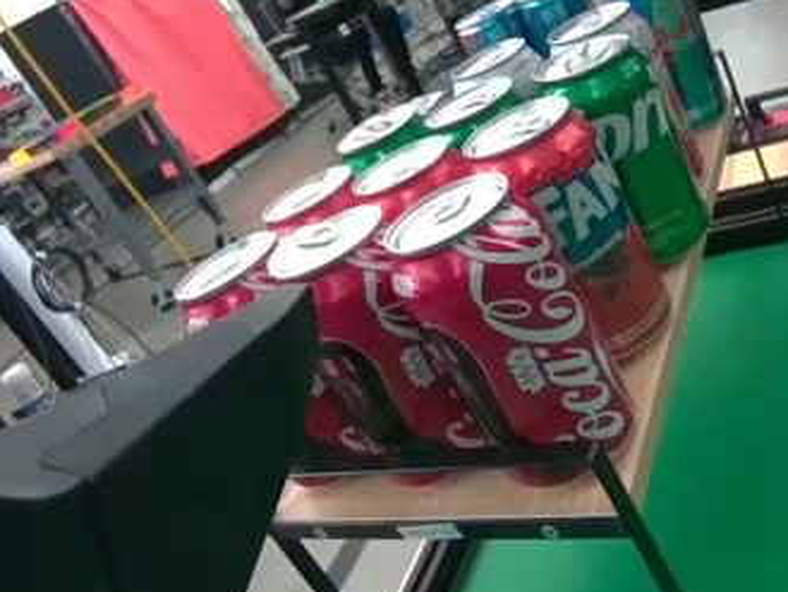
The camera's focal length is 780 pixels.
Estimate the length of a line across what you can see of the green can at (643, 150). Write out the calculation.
True span ~ 12.7 cm
Endpoints: (574, 45), (701, 237)
Span in the image = sqrt((701 - 574)**2 + (237 - 45)**2) = 230 px
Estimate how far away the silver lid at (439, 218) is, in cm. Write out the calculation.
True span ~ 5.3 cm
Endpoints: (386, 248), (507, 181)
Span in the image = sqrt((507 - 386)**2 + (248 - 181)**2) = 138 px
Depth = focal length * true span / span in the image = 780 * 5.3 / 138 = 30.0 cm
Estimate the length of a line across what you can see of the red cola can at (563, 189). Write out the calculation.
True span ~ 12.7 cm
Endpoints: (505, 113), (665, 323)
Span in the image = sqrt((665 - 505)**2 + (323 - 113)**2) = 264 px
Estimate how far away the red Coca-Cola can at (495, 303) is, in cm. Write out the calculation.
True span ~ 10.9 cm
Endpoints: (434, 194), (571, 438)
Span in the image = sqrt((571 - 434)**2 + (438 - 194)**2) = 280 px
Depth = focal length * true span / span in the image = 780 * 10.9 / 280 = 30.4 cm
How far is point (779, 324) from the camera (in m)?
0.576
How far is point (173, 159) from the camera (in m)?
4.388
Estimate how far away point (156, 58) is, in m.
5.046
